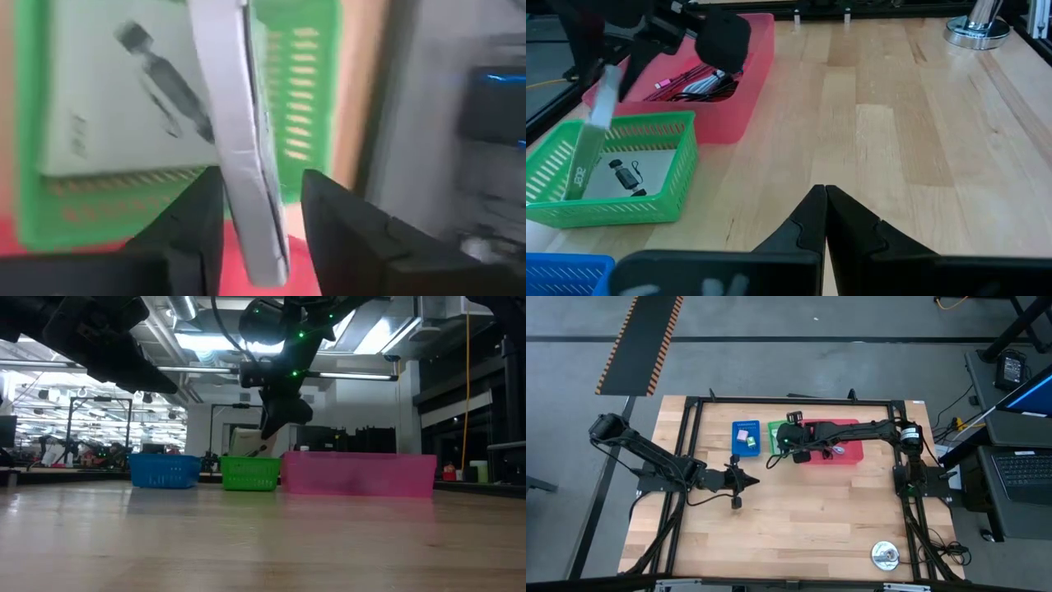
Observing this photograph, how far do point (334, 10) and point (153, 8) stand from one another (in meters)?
0.092

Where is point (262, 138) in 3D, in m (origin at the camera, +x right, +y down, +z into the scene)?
(0.000, -0.002, 0.087)

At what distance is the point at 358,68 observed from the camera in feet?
0.998

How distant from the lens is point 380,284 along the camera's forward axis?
0.063m

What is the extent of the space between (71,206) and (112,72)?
0.062 m

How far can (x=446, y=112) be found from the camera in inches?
90.91

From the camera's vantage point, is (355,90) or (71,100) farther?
(355,90)

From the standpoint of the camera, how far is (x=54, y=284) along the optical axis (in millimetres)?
34

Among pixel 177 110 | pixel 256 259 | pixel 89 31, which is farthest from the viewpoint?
pixel 177 110

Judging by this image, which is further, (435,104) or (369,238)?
(435,104)

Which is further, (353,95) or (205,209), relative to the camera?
(353,95)

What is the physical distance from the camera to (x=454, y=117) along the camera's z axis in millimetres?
2398

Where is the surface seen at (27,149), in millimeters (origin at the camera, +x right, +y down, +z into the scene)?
(-79, 1, 114)

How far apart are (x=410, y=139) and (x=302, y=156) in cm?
201.4

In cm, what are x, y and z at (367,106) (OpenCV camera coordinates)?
(8.8, -3.5, 31.5)

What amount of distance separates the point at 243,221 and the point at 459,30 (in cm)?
254.0

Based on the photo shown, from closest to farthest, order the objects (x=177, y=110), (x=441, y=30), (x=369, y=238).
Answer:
1. (x=369, y=238)
2. (x=177, y=110)
3. (x=441, y=30)

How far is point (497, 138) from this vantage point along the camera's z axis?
2.262 meters

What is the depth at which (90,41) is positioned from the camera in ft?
0.492

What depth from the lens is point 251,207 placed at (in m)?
0.093

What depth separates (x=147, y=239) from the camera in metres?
0.063

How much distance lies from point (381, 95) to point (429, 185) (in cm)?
220.6

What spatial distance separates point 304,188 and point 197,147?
0.109 m
